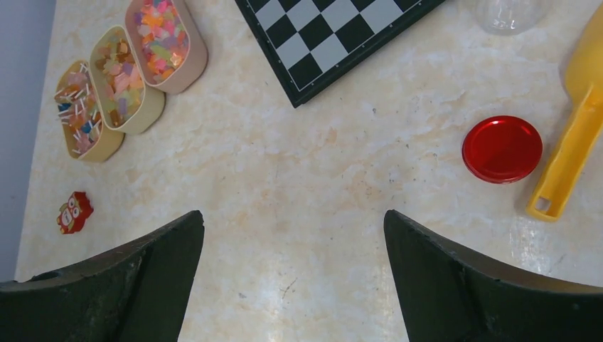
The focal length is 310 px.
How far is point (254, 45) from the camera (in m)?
0.441
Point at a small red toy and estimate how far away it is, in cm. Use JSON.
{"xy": [76, 209], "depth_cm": 53.5}
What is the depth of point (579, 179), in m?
0.266
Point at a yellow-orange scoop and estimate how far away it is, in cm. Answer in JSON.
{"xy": [551, 194], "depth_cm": 26.4}
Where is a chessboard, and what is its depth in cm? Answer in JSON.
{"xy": [319, 35], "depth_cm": 37.3}
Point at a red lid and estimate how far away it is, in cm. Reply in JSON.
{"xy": [503, 142], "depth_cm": 28.4}
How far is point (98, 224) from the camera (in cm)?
53.2
